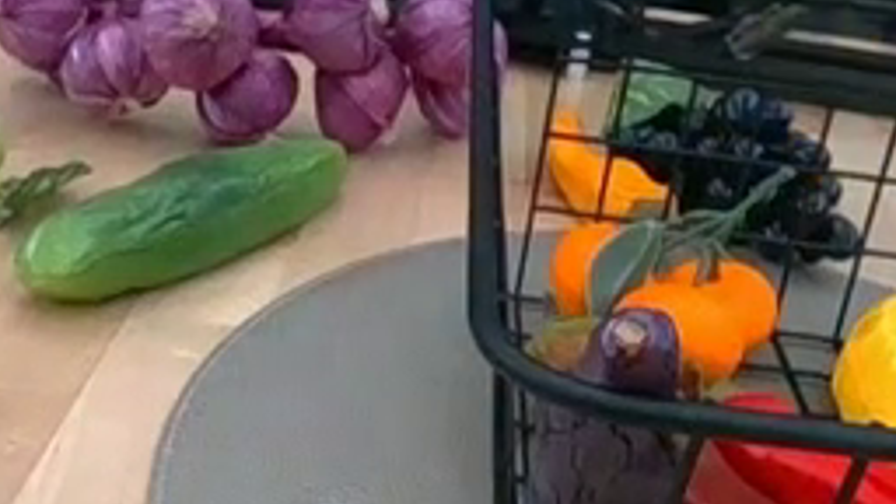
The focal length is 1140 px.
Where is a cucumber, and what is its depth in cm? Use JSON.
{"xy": [222, 201], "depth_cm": 43.8}
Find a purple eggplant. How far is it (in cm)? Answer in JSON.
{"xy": [603, 463], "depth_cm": 27.2}
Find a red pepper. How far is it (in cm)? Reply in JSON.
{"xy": [761, 495], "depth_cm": 30.6}
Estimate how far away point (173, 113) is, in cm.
58.1
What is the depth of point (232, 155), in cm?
45.7
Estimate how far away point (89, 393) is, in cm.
38.1
